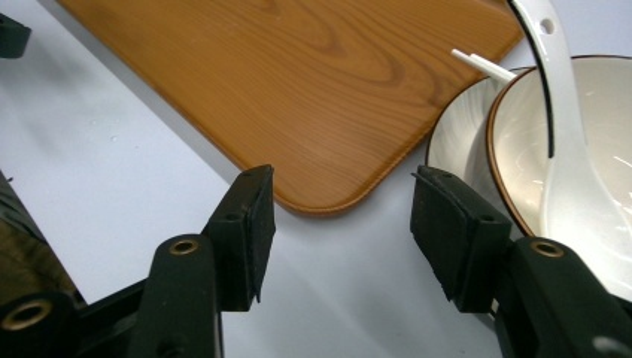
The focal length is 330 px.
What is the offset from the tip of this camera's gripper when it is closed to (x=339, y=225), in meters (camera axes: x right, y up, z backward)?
(0.004, -0.018, -0.059)

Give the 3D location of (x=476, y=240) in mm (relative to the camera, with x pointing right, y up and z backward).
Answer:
(36, -14, -72)

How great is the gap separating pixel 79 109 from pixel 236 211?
197 mm

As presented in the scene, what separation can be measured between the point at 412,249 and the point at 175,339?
0.14 metres

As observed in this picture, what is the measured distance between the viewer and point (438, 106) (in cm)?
21.3

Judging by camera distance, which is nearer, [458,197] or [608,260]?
[458,197]

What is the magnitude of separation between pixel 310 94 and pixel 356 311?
0.14 meters

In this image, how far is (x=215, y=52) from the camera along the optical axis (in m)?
0.24

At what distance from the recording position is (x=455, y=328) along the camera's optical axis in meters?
0.15

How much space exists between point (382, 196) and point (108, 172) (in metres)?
0.16

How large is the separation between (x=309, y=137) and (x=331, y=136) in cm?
1.4

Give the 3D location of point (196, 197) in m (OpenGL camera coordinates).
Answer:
(-0.066, -0.010, -0.179)

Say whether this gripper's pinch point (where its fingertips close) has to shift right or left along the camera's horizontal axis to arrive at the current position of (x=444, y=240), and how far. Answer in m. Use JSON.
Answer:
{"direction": "right", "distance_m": 0.024}

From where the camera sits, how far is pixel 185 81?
0.22m

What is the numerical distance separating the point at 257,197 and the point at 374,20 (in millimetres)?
230

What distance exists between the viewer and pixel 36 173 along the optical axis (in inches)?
7.27

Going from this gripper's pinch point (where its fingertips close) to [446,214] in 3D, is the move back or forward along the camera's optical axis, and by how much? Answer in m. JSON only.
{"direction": "back", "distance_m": 0.030}

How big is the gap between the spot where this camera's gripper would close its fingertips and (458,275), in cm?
4.7

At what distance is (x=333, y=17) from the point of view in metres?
0.26

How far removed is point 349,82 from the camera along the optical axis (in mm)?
224

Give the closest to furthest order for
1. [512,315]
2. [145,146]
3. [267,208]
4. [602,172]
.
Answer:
[512,315]
[267,208]
[602,172]
[145,146]

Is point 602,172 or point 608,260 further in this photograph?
point 602,172

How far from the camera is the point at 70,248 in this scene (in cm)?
16.3

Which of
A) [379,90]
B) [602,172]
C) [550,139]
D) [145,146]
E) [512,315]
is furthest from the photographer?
[379,90]

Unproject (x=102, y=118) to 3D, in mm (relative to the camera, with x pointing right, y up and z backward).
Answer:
(-137, 39, -206)

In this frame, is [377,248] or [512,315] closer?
[512,315]

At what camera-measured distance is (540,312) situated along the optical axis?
2.19 inches
